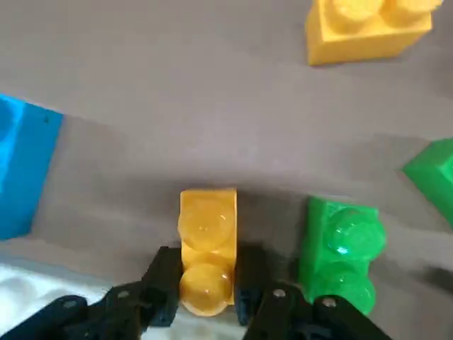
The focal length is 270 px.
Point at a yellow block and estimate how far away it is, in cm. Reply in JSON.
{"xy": [208, 216], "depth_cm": 12.4}
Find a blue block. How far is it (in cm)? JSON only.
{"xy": [29, 127], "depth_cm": 17.5}
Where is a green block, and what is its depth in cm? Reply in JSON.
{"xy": [345, 234], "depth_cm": 14.4}
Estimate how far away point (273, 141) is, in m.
0.20
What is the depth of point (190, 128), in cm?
19.9
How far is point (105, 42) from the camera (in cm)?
20.1
